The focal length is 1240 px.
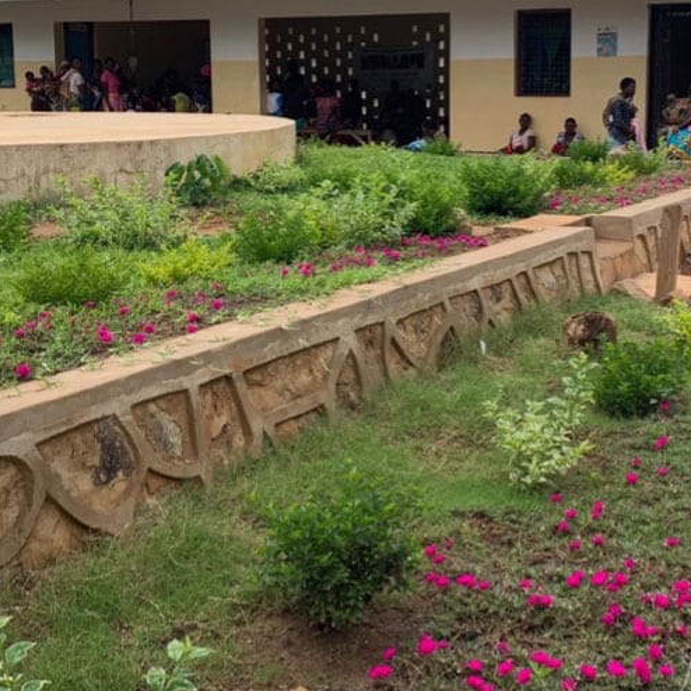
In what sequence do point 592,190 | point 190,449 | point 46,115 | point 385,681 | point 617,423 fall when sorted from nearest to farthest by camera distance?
1. point 385,681
2. point 190,449
3. point 617,423
4. point 592,190
5. point 46,115

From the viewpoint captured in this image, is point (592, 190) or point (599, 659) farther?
point (592, 190)

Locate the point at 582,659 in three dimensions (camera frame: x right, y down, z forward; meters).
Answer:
(0.64, 0.84, 3.38)

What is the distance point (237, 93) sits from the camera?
19102 mm

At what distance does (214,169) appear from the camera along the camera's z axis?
8387 millimetres

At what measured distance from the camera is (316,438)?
4.93 metres

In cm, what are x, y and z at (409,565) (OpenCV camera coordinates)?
(18, 62, 356)

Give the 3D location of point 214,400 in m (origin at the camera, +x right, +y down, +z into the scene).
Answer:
(-0.47, 0.20, 4.53)

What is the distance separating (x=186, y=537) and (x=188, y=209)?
14.4 ft

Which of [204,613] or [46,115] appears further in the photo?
[46,115]

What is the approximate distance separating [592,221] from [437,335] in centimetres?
294

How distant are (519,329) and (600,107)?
983 centimetres

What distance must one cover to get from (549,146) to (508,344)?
1040 cm

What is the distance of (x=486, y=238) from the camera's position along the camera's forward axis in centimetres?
738

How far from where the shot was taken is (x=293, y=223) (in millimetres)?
6483

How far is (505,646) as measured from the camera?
3.45m

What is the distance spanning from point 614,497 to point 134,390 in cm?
175

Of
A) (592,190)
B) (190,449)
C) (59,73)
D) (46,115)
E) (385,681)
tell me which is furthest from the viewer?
(59,73)

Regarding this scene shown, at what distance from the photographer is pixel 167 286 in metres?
5.57

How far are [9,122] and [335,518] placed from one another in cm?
905

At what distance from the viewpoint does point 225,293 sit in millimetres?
5397

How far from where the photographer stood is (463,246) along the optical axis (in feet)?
22.9

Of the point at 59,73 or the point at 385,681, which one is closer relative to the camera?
the point at 385,681
